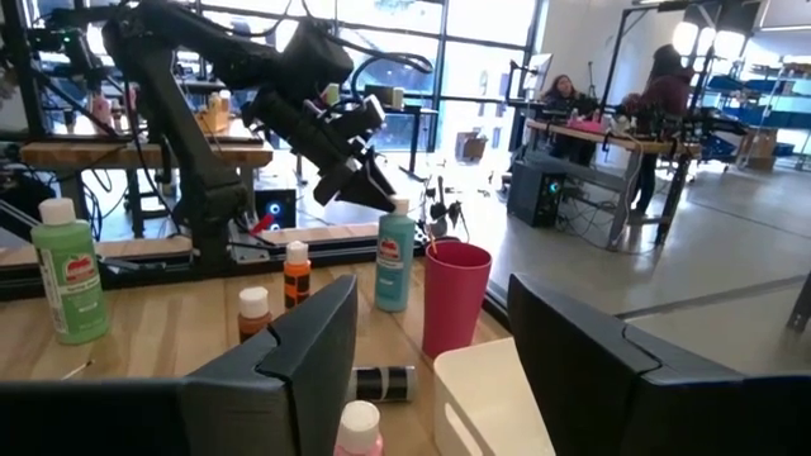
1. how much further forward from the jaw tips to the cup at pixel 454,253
362 mm
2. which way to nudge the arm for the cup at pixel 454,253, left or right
right
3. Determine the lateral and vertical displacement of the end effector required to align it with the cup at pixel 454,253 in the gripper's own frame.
right by 51 mm and down by 155 mm
